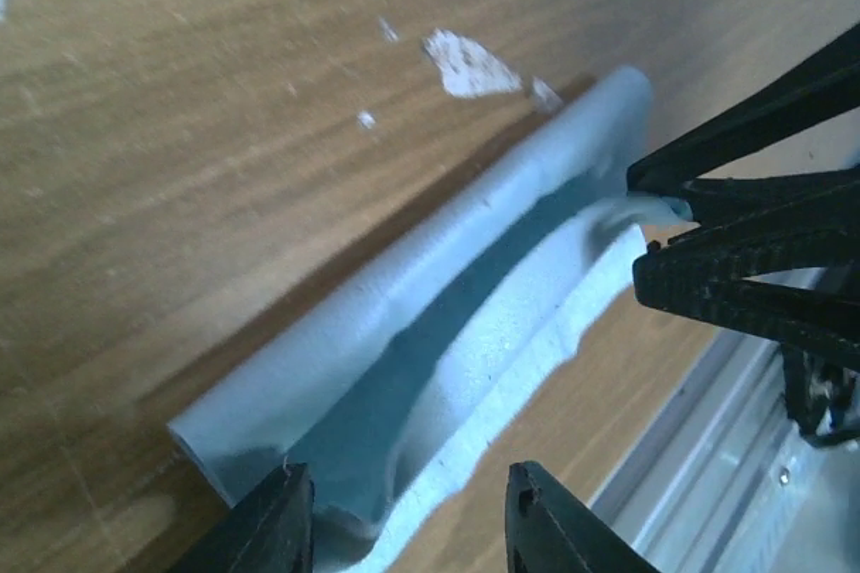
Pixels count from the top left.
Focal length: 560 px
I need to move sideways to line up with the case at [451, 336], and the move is 8 millimetres to the right.
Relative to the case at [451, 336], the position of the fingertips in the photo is lower.
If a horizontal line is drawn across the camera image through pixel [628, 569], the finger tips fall above it.
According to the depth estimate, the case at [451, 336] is 109 millimetres from the camera.
